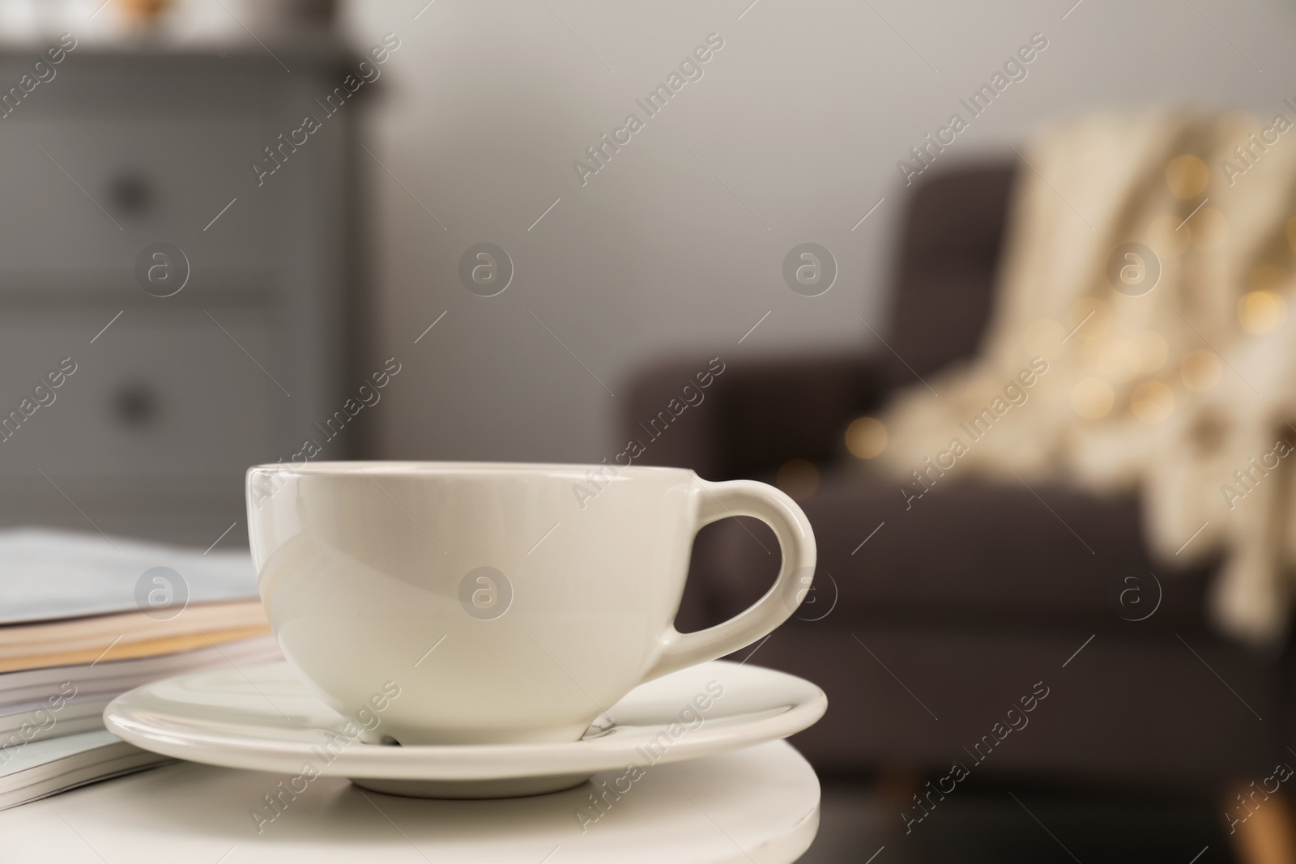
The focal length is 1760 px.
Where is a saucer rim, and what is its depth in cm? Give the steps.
Pixel: (466, 754)
Edge pixels: (114, 734), (820, 718)
Apparent size = sqrt((820 - 114)^2 + (734 - 718)^2) = 706 px
True size ≈ 14.8 cm
Distance = focal length * true size / apparent size = 1760 * 14.8 / 706 = 36.9 cm
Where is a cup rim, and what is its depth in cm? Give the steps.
Pixel: (450, 468)
Edge pixels: (252, 468), (691, 472)
Apparent size = sqrt((691 - 252)^2 + (472 - 468)^2) = 439 px
True size ≈ 10.2 cm
Distance = focal length * true size / apparent size = 1760 * 10.2 / 439 = 40.9 cm
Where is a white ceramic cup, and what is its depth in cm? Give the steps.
Pixel: (496, 587)
Edge pixels: (263, 591), (807, 579)
Apparent size = sqrt((807 - 263)^2 + (591 - 579)^2) = 544 px
True size ≈ 12.4 cm
Distance = focal length * true size / apparent size = 1760 * 12.4 / 544 = 40.1 cm
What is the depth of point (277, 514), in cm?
41.0
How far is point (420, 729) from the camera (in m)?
0.41
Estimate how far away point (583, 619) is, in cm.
40.1
